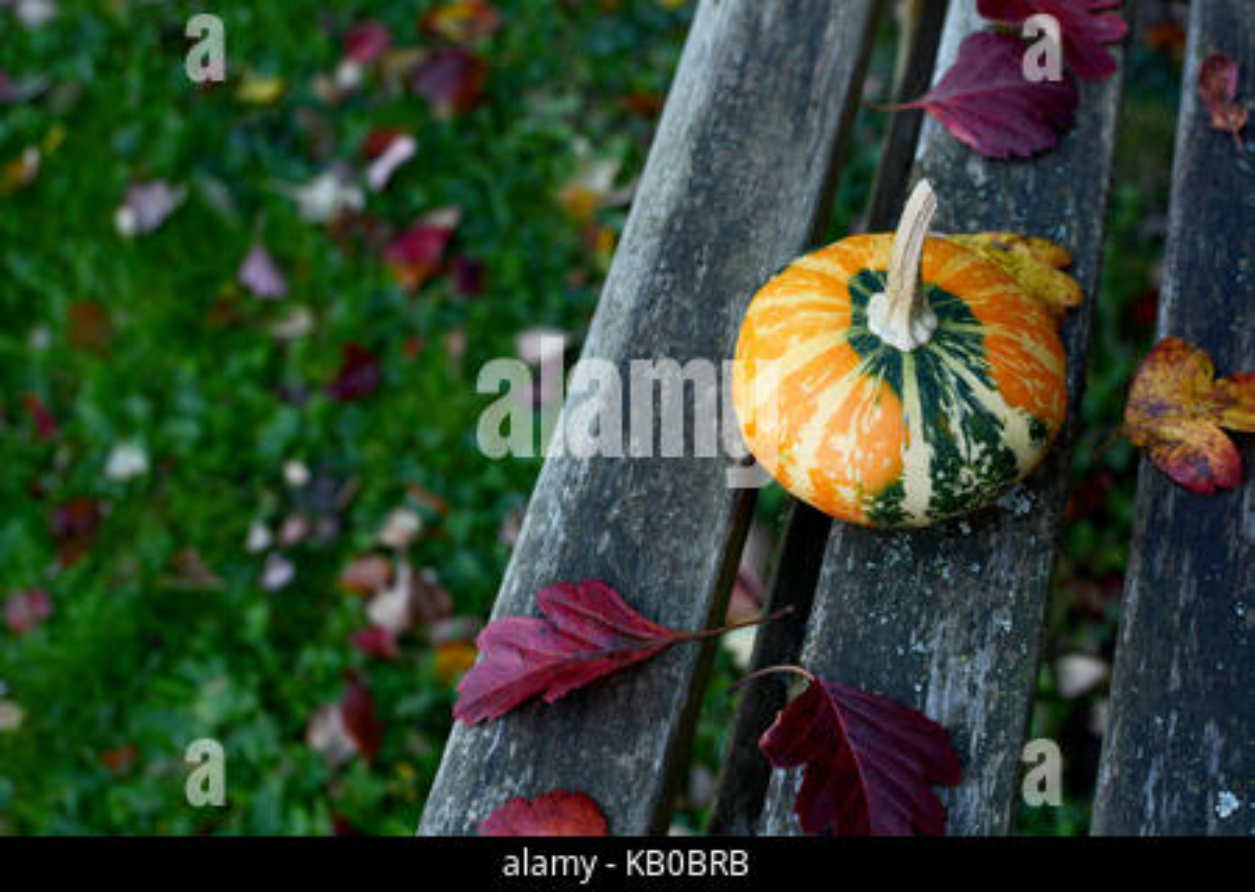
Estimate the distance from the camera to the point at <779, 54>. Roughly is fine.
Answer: That's 56 cm.
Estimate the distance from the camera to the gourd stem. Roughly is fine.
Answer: That's 45 cm.
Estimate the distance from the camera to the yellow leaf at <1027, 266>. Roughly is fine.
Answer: That's 51 cm.
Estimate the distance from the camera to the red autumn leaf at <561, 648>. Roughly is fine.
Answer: That's 46 cm.
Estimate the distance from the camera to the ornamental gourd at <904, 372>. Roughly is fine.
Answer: That's 46 cm.
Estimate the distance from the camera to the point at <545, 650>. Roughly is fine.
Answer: That's 46 cm.
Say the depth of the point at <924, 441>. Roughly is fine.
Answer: Depth: 46 cm.
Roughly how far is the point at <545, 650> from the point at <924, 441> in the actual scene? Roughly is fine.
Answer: Straight line: 12 cm.
